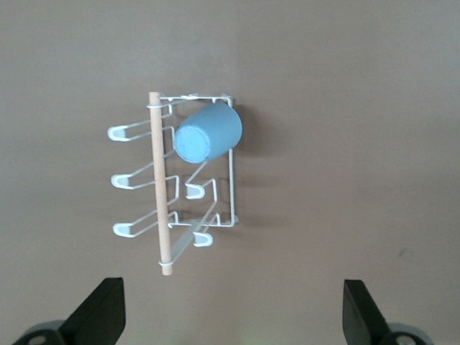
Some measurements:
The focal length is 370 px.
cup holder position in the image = (159, 187)
